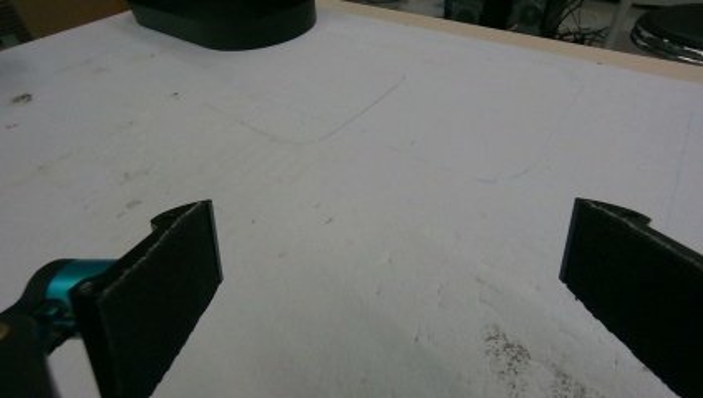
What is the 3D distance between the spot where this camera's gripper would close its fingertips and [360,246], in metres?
0.080

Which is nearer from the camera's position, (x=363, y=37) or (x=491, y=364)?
(x=491, y=364)

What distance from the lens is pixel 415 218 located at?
0.201 meters

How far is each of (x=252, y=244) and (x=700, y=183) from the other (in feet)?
0.839

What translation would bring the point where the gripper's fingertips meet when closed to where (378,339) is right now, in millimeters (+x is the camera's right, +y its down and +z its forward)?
(3, 53, 41)

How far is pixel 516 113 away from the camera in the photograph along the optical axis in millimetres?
268

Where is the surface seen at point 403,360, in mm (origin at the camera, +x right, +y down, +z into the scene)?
(22, 66, 147)

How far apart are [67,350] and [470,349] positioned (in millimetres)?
175

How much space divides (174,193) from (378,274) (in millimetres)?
144

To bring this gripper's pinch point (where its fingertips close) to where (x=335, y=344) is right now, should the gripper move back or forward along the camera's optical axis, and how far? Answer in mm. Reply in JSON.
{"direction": "forward", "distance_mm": 41}

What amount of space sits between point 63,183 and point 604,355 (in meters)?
0.325

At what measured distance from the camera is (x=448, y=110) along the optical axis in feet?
0.913

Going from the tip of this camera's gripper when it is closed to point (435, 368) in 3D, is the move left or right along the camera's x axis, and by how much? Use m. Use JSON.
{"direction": "right", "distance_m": 0.025}

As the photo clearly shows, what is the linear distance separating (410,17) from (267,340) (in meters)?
0.405

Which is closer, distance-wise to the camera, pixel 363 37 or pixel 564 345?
pixel 564 345

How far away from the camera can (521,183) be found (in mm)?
215

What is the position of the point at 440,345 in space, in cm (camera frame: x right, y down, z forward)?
(3.7, 6.1, 15.0)

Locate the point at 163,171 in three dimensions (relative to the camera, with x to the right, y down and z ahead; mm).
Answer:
(-130, -19, 248)

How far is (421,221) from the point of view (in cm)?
19.9

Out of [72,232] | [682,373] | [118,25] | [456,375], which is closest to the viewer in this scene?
[682,373]

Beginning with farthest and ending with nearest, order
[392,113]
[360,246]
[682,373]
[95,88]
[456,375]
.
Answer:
[95,88] → [392,113] → [360,246] → [456,375] → [682,373]

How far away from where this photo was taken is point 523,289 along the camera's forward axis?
165mm

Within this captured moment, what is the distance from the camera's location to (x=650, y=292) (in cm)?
7.1

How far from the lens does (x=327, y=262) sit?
0.184 m

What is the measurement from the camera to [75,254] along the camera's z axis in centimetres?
20.0

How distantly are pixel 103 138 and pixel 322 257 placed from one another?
0.728ft

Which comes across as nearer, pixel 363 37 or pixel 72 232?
pixel 72 232
